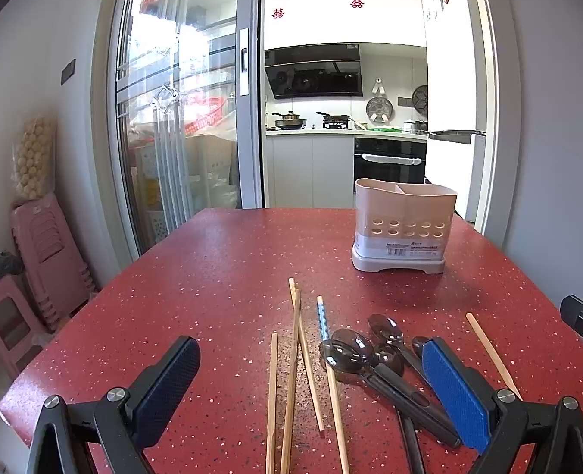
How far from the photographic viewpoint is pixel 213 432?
0.166m

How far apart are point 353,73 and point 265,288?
248.7 centimetres

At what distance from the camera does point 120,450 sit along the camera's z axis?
0.039 metres

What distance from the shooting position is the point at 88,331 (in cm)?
27.5

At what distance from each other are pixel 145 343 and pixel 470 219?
0.846 meters

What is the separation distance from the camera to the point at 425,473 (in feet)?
0.371

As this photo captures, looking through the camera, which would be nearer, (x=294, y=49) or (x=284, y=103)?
(x=294, y=49)

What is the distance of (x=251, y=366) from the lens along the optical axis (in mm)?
238

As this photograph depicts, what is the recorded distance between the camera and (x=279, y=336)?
0.277m

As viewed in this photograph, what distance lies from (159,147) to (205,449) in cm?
94.2

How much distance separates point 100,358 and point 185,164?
0.763m

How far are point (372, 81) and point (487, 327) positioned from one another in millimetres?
2512

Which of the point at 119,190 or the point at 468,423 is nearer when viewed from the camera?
the point at 468,423

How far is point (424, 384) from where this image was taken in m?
0.195

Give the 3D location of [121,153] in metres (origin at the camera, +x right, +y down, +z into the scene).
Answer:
(-0.717, -0.366, 0.919)

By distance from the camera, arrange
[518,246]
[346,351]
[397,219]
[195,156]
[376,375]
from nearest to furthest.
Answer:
[376,375]
[346,351]
[397,219]
[518,246]
[195,156]

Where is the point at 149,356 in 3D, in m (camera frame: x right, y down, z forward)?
(-0.163, 0.128, 0.246)

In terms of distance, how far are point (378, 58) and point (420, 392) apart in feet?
8.794

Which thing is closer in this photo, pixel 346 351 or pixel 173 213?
pixel 346 351

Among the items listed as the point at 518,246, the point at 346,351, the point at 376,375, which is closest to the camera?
the point at 376,375

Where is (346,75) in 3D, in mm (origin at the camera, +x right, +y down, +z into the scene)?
(487, -1554, 2173)

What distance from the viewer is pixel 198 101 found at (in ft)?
2.442

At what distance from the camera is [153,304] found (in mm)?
340
